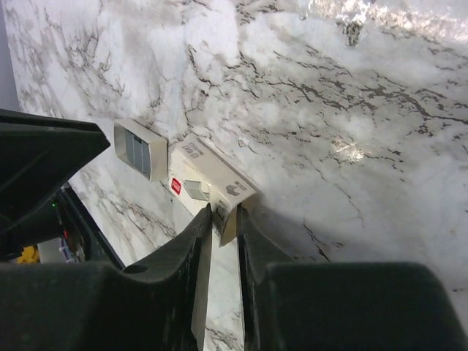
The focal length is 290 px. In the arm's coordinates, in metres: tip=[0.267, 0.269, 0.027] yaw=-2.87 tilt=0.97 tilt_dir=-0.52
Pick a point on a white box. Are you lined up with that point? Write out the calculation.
White box: at (202, 179)
Where the gripper would land, going straight down: (224, 215)
Gap right in the image ≈ -0.009 m
Gap up in the image ≈ 0.018 m
Image right, in the arm's axes = (cos(yaw), sin(yaw)) = (cos(-2.87), sin(-2.87)) = (-0.963, -0.268)
Image up, in the arm's axes = (-sin(yaw), cos(yaw)) = (0.268, -0.963)
Move = gap right × image right + gap up × image up = -0.009 × (-0.963, -0.268) + 0.018 × (0.268, -0.963) = (0.013, -0.015) m
Goal = tip + move = (0.267, 0.269) + (0.013, -0.015) = (0.280, 0.254) m
Length of the move = √(0.013² + (-0.015)²) = 0.01985 m
Lined up (within 0.02 m)? 0.01985 < 0.02, so yes
